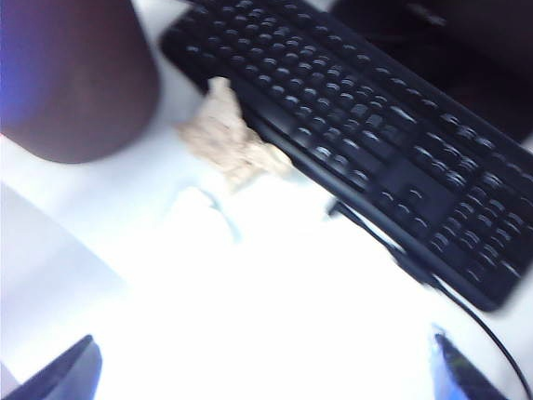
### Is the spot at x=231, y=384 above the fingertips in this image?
no

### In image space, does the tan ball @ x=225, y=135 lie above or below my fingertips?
above

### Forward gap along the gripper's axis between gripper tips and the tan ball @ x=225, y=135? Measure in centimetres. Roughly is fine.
roughly 34 centimetres

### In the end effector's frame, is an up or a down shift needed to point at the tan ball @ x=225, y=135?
down

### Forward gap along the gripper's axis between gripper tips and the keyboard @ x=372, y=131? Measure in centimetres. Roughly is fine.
roughly 33 centimetres

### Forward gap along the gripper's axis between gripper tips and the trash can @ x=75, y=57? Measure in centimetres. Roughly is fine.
roughly 24 centimetres

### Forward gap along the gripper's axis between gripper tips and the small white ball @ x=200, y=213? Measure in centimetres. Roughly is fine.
roughly 28 centimetres

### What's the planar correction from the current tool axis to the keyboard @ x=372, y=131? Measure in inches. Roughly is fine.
3 inches right, then 4 inches down

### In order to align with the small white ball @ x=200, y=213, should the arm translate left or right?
left

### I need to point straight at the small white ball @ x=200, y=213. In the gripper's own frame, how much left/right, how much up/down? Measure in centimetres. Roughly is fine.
10 centimetres left, then 17 centimetres down

